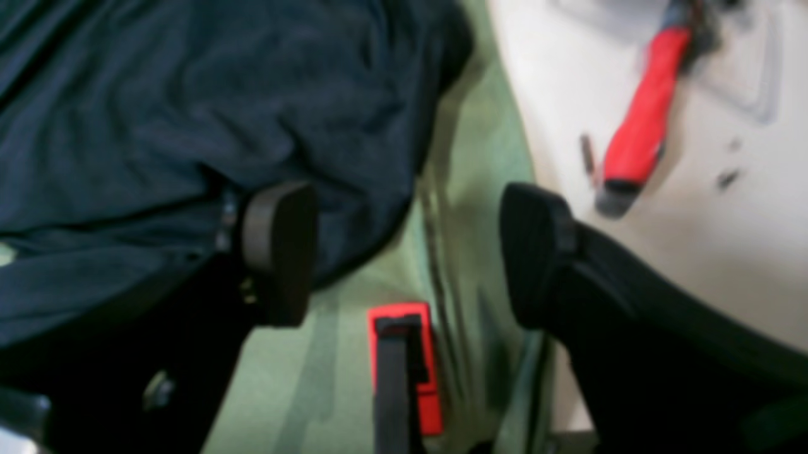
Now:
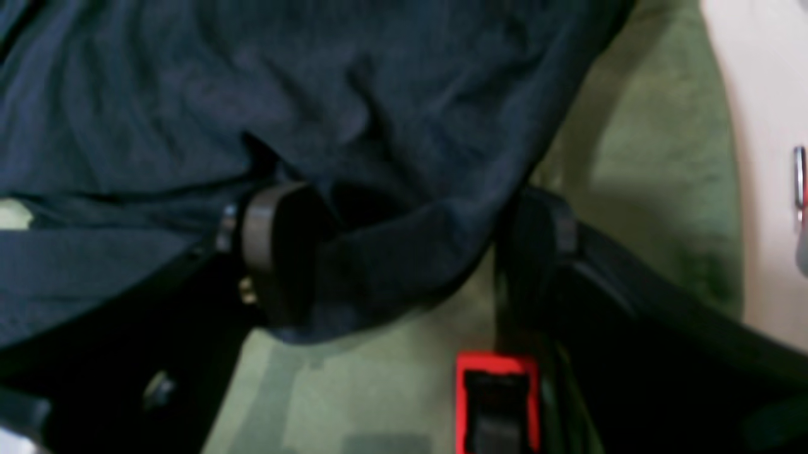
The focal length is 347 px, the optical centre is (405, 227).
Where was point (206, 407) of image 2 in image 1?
on the gripper
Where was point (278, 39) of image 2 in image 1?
[226, 99]
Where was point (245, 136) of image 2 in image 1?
[201, 167]
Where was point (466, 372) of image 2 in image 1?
[375, 319]
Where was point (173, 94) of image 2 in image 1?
[143, 142]
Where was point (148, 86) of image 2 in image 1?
[123, 139]
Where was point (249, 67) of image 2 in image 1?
[204, 120]
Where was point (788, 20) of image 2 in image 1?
[555, 67]
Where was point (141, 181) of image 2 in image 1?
[115, 209]
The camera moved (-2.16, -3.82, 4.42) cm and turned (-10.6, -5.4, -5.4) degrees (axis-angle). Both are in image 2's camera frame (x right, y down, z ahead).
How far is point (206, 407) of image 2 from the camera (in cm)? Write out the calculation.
Same point in image 1: it moves with the camera, so can't triangulate
Estimated depth ≈ 7.1 cm
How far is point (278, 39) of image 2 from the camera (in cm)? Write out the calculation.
Same point in image 1: (226, 99)
Lens distortion: small
Corrected for the turn = (226, 99) rotated by (10.6, 5.4, 5.4) degrees = (267, 11)
Shift in y = 11 - 39 = -28 px
Pixels from centre = 11 - 227 = -216 px
Depth = (focal length · move down - pixels from centre · move ahead) / shift = (347 · (-3.82) - (-216) · 4.42) / (-28) = (-1325.54 - (-954.72)) / (-28) = -370.82 / (-28) = 13.2 cm
